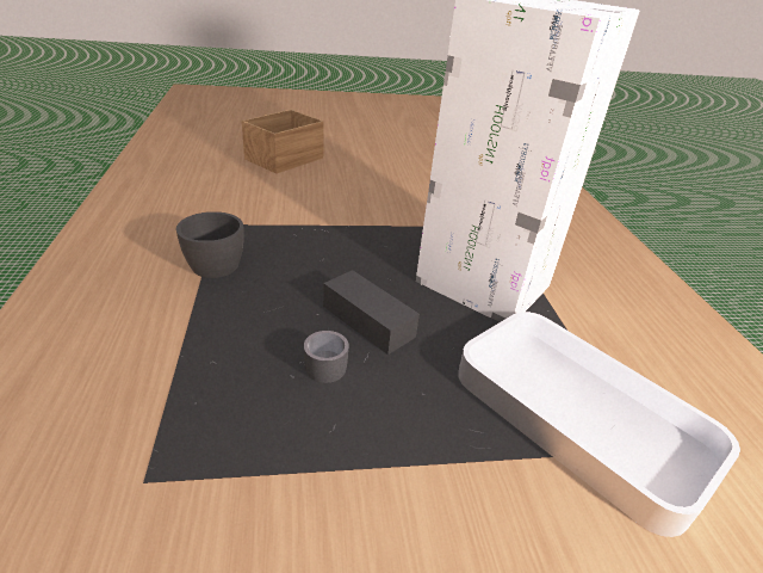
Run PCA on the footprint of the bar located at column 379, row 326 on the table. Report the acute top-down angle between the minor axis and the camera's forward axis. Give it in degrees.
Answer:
About 45 degrees
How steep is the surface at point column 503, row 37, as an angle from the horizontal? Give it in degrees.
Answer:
About 90 degrees
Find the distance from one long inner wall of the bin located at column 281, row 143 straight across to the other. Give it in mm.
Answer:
About 60 millimeters
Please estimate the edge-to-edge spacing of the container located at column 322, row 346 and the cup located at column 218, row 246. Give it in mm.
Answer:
About 125 millimeters
